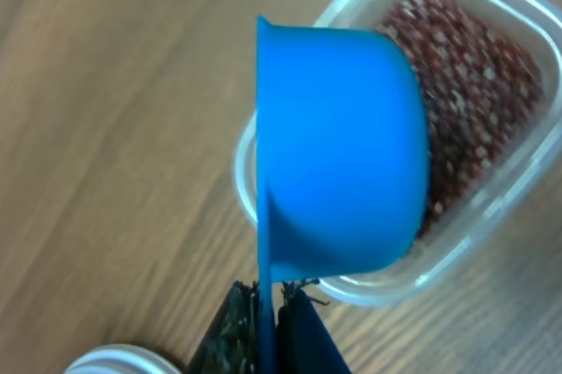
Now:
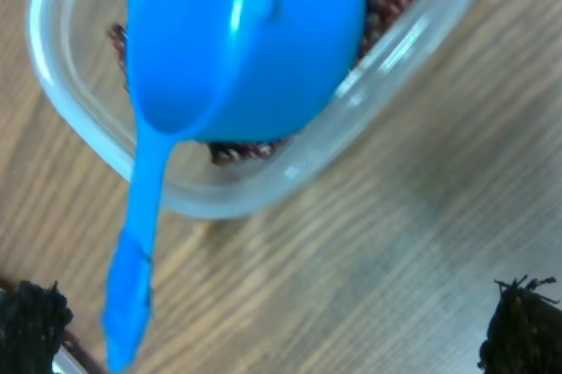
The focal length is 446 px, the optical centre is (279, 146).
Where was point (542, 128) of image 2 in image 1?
out of view
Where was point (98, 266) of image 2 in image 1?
hidden
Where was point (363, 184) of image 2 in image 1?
[477, 277]
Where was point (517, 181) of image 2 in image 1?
out of view
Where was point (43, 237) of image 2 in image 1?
[201, 317]
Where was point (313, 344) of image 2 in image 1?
out of view
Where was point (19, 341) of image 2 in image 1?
on the gripper
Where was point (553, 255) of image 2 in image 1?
out of view
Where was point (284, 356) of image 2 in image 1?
out of view
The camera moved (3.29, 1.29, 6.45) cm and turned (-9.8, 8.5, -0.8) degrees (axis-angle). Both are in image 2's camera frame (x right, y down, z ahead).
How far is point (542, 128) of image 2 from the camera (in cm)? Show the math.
In image 1: out of view, so can't triangulate
Depth ≈ 19.1 cm
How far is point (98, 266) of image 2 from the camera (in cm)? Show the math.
In image 1: hidden, so can't triangulate
Depth ≈ 25.4 cm
